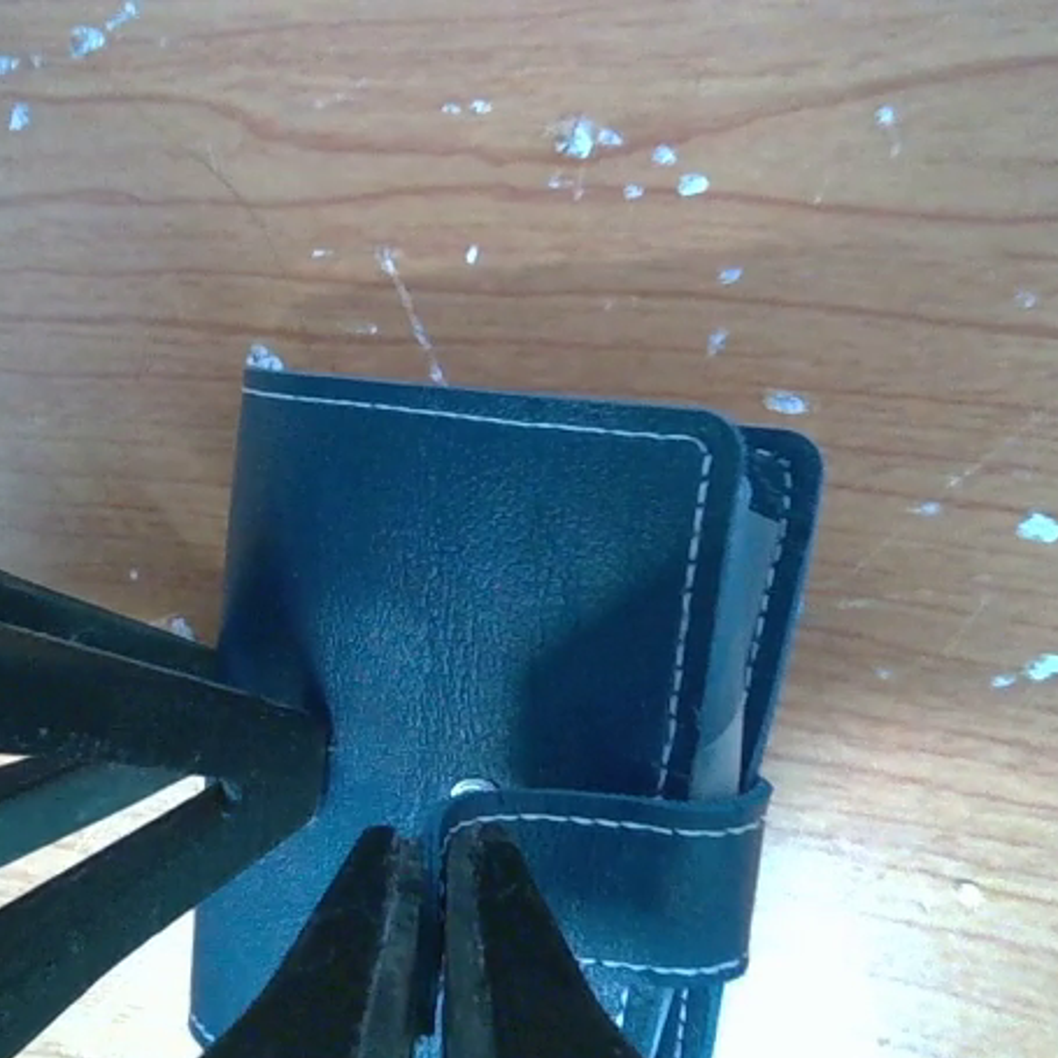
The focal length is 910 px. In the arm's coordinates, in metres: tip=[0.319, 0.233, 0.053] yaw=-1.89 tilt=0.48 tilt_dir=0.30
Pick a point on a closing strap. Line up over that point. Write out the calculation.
Closing strap: pixel (628, 868)
Where the gripper would land: (486, 799)
Offset right in the image ≈ 0.018 m
Offset up in the image ≈ -0.004 m
Image right, in the arm's axes = (cos(yaw), sin(yaw)) = (cos(-1.89), sin(-1.89)) = (-0.314, -0.949)
Image up, in the arm's axes = (-sin(yaw), cos(yaw)) = (0.949, -0.314)
Move = offset right × image right + offset up × image up = 0.018 × (-0.314, -0.949) + (-0.004) × (0.949, -0.314) = (-0.009, -0.016) m
Target = tip + move = (0.319, 0.233) + (-0.009, -0.016) = (0.310, 0.217) m
Length of the move = √((-0.009)² + (-0.016)²) = 0.018 m
Lined up already (within 0.02 m)? 0.018 < 0.02, so yes
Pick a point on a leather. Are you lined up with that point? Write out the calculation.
Leather: pixel (452, 605)
Where the gripper would land: (486, 799)
Offset right in the image ≈ -0.005 m
Offset up in the image ≈ 0.024 m
Image right, in the arm's axes = (cos(yaw), sin(yaw)) = (cos(-1.89), sin(-1.89)) = (-0.314, -0.949)
Image up, in the arm's axes = (-sin(yaw), cos(yaw)) = (0.949, -0.314)
Move = offset right × image right + offset up × image up = -0.005 × (-0.314, -0.949) + 0.024 × (0.949, -0.314) = (0.024, -0.003) m
Target = tip + move = (0.319, 0.233) + (0.024, -0.003) = (0.343, 0.230) m
Length of the move = √(0.024² + (-0.003)²) = 0.024 m
Lined up (within 0.02 m)? 0.024 ≥ 0.02, so no
